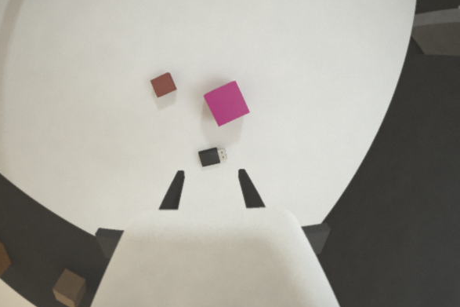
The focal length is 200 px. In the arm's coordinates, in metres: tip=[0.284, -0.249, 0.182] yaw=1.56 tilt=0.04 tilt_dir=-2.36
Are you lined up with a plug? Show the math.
Plug: at (211, 156)
Where the gripper would land: (212, 139)
Error right in the image ≈ -0.001 m
Error up in the image ≈ -0.018 m
Image right, in the arm's axes = (cos(yaw), sin(yaw)) = (cos(1.56), sin(1.56)) = (0.011, 1.000)
Image up, in the arm's axes = (-sin(yaw), cos(yaw)) = (-1.000, 0.011)
Move = error right · image right + error up · image up = -0.001 · (0.011, 1.000) + (-0.018) · (-1.000, 0.011) = (0.018, -0.001) m
Goal = tip + move = (0.284, -0.249) + (0.018, -0.001) = (0.302, -0.250) m
Distance to move = √(0.018² + (-0.001)²) = 0.018 m
Lined up (within 0.02 m)? 0.018 < 0.02, so yes
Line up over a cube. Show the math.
Cube: at (226, 103)
Where the gripper would land: (212, 139)
Error right in the image ≈ 0.015 m
Error up in the image ≈ 0.047 m
Image right, in the arm's axes = (cos(yaw), sin(yaw)) = (cos(1.56), sin(1.56)) = (0.011, 1.000)
Image up, in the arm's axes = (-sin(yaw), cos(yaw)) = (-1.000, 0.011)
Move = error right · image right + error up · image up = 0.015 · (0.011, 1.000) + 0.047 · (-1.000, 0.011) = (-0.047, 0.016) m
Goal = tip + move = (0.284, -0.249) + (-0.047, 0.016) = (0.237, -0.233) m
Distance to move = √((-0.047)² + 0.016²) = 0.050 m
Lined up already (within 0.02 m)? 0.050 ≥ 0.02, so no
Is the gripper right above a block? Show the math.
Block: at (163, 85)
Where the gripper would land: (212, 139)
Error right in the image ≈ -0.052 m
Error up in the image ≈ 0.067 m
Image right, in the arm's axes = (cos(yaw), sin(yaw)) = (cos(1.56), sin(1.56)) = (0.011, 1.000)
Image up, in the arm's axes = (-sin(yaw), cos(yaw)) = (-1.000, 0.011)
Move = error right · image right + error up · image up = -0.052 · (0.011, 1.000) + 0.067 · (-1.000, 0.011) = (-0.068, -0.051) m
Goal = tip + move = (0.284, -0.249) + (-0.068, -0.051) = (0.216, -0.300) m
Distance to move = √((-0.068)² + (-0.051)²) = 0.085 m
Lined up (within 0.02 m)? 0.085 ≥ 0.02, so no
